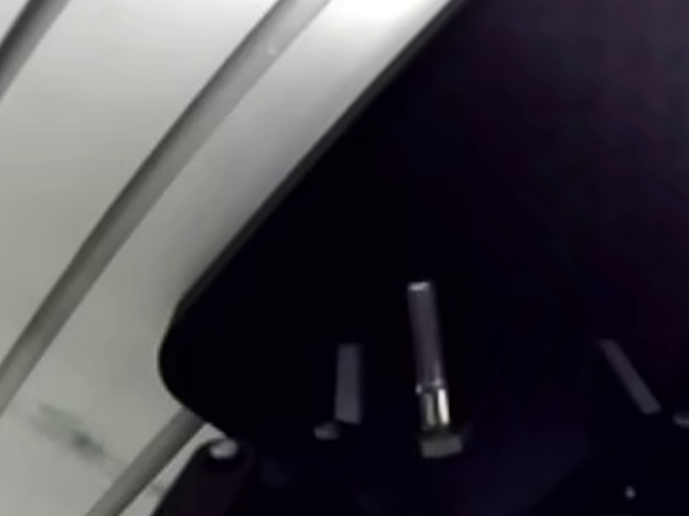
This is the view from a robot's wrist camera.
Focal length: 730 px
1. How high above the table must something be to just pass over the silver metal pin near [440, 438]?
approximately 0.9 inches
